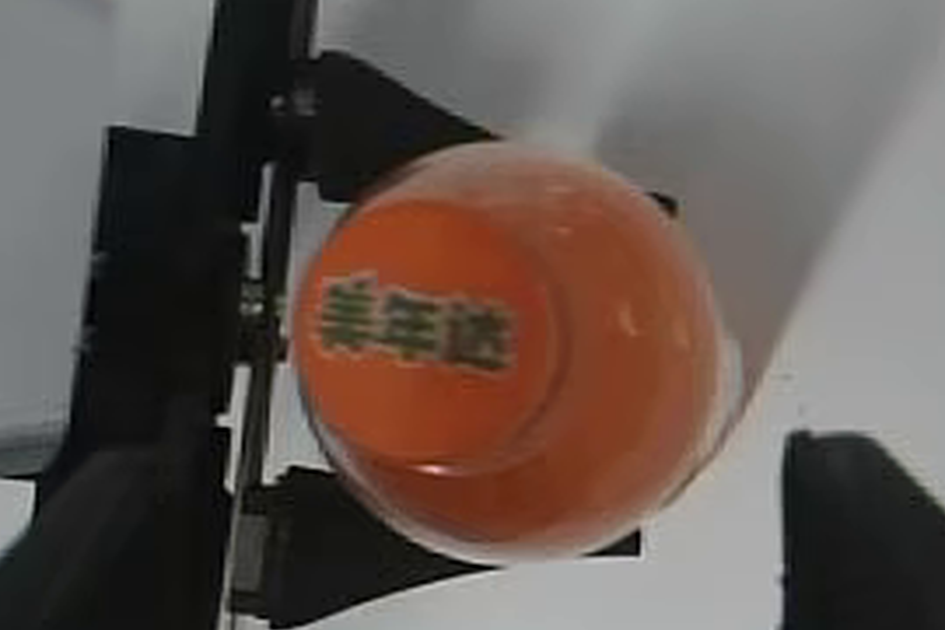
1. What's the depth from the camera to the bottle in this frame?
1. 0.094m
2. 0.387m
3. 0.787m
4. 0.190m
4
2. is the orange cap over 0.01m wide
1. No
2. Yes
2
